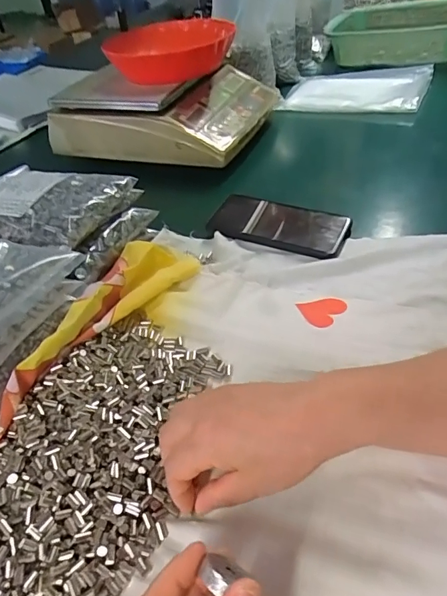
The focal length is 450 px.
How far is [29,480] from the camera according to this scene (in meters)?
0.308

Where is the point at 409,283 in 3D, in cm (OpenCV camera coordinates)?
(18.6, -1.4, 44.5)

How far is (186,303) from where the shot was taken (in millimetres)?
457

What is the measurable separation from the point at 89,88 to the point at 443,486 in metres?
0.717

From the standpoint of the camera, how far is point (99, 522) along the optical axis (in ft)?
0.970

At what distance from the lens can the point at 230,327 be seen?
42.1 cm

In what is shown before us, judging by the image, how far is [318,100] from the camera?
32.62 inches

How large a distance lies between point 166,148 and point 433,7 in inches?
29.79

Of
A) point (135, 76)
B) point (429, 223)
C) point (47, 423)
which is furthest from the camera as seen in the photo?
point (135, 76)

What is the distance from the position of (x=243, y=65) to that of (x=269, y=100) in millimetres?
109

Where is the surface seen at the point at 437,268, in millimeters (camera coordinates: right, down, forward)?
(219, -31, 458)

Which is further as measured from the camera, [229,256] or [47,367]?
[229,256]

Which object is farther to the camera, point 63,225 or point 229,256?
point 229,256

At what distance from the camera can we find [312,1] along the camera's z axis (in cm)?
99.5

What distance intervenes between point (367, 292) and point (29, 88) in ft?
3.476

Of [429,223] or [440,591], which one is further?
[429,223]

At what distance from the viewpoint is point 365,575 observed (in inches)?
10.42

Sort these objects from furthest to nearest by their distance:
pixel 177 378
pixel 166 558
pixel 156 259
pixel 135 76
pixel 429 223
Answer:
pixel 135 76
pixel 429 223
pixel 156 259
pixel 177 378
pixel 166 558

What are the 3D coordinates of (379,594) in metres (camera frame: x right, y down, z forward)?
(0.089, 0.170, 0.257)

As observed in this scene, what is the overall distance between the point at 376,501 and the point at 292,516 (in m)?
0.057

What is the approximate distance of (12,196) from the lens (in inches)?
18.40

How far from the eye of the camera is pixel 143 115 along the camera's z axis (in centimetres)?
65.2

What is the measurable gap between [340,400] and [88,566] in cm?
18.8
